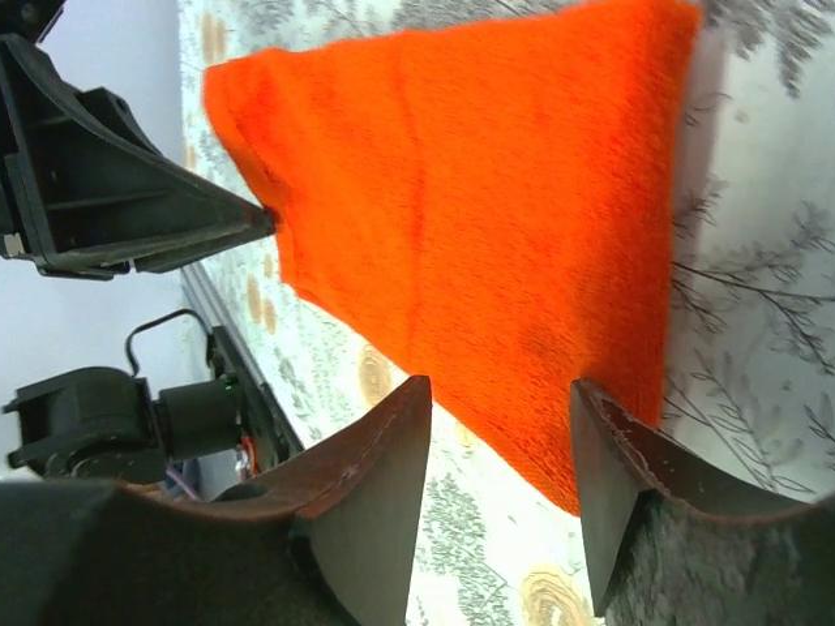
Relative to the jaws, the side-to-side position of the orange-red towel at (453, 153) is 0.015 meters to the left.
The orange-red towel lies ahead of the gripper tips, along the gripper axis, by 0.072 meters.
